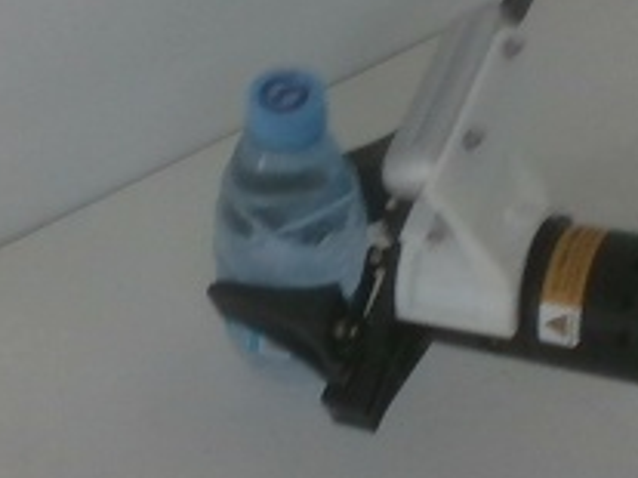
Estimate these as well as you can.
the surface at 220,470 z distance from camera: 63.8 centimetres
3D distance between the surface at 201,473 and the surface at 232,473: 1.4 centimetres
greater camera distance (the surface at 232,473, the surface at 485,211): the surface at 232,473
distant one of the surface at 516,217, the surface at 201,473: the surface at 201,473
depth to the surface at 507,282: 51.6 centimetres
camera-to-surface at 72,380 distance: 67.5 centimetres
